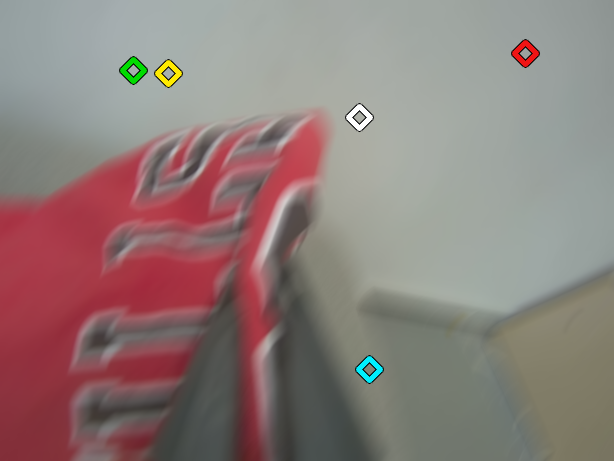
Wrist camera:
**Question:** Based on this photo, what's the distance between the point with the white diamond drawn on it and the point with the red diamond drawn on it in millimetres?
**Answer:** Looks like 175 millimetres.

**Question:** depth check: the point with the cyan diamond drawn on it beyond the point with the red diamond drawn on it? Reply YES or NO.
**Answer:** NO

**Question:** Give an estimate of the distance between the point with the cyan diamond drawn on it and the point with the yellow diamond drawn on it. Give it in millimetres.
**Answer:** The distance is about 330 millimetres.

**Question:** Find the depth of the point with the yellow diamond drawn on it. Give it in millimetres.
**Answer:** Roughly 311 millimetres from the viewpoint.

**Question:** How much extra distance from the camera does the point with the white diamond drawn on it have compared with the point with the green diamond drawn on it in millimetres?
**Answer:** Roughly 71 millimetres.

